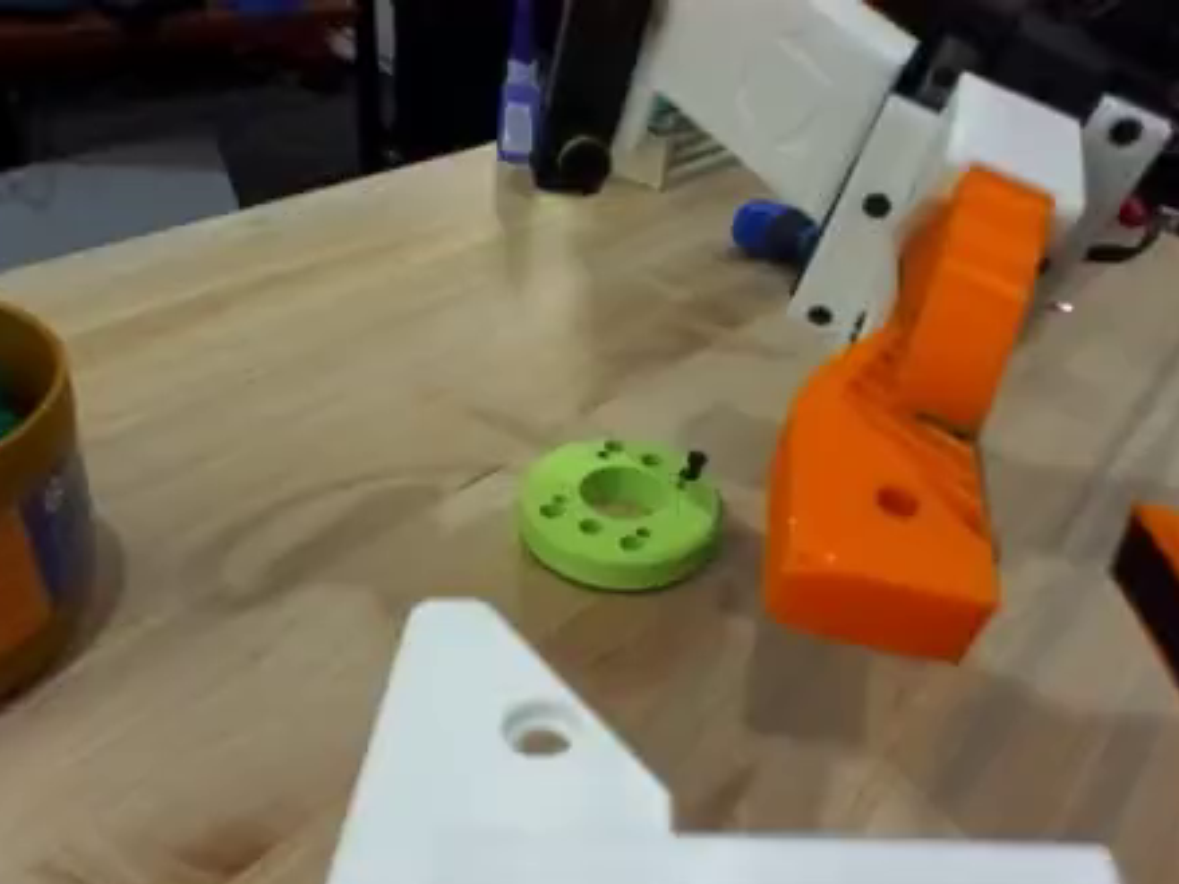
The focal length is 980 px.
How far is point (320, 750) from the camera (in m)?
0.331
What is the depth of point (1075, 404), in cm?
58.7
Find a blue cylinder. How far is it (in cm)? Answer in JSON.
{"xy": [764, 227], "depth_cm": 67.2}
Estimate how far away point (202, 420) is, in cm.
46.7
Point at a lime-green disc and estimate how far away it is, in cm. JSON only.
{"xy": [621, 511], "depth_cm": 44.4}
